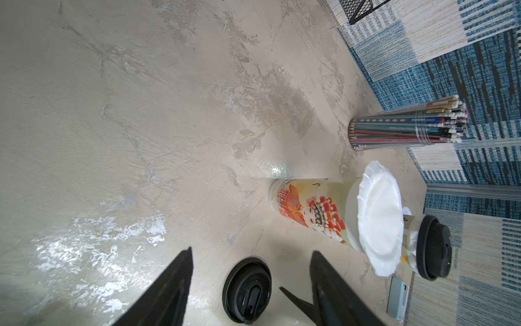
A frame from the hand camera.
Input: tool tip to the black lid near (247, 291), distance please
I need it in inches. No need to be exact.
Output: Roughly 9 in
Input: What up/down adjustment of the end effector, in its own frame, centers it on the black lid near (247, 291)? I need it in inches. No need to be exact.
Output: Down 8 in
